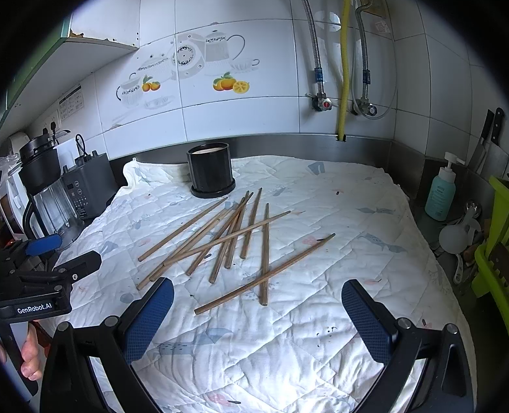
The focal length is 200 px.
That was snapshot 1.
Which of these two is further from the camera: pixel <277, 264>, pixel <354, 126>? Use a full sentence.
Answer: For pixel <277, 264> versus pixel <354, 126>, the deeper object is pixel <354, 126>.
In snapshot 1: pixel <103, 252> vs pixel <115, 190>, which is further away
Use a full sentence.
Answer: Of pixel <103, 252> and pixel <115, 190>, the more distant from the viewpoint is pixel <115, 190>.
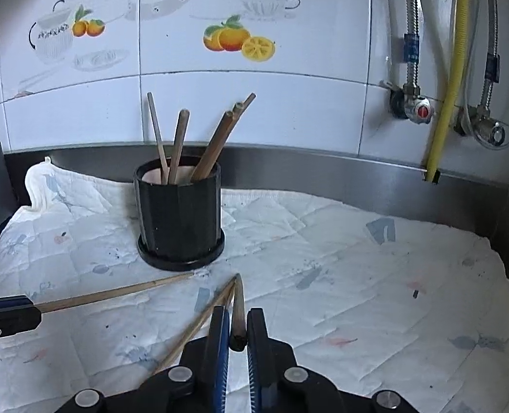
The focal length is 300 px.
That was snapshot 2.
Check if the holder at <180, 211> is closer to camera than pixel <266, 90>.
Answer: Yes
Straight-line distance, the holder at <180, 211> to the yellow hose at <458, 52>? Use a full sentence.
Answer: distance from the holder at <180, 211> to the yellow hose at <458, 52> is roughly 17.1 in
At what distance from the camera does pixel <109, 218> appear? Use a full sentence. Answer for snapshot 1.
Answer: The distance from the camera to pixel <109, 218> is 16.7 in.
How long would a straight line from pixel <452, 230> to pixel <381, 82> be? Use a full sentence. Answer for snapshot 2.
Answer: The direct distance between pixel <452, 230> and pixel <381, 82> works out to 10.0 in.
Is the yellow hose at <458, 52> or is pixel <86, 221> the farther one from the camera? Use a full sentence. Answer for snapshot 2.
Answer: Ranking the yellow hose at <458, 52> and pixel <86, 221> by depth, the farther comes out as pixel <86, 221>.
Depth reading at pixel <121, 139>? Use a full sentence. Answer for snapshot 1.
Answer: Pixel <121, 139> has a depth from the camera of 21.6 in.
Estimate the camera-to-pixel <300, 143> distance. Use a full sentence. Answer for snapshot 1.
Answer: From the lens, pixel <300, 143> is about 20.9 in away.
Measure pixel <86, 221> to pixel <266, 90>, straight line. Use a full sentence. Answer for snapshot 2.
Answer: The distance from pixel <86, 221> to pixel <266, 90> is 13.6 in.
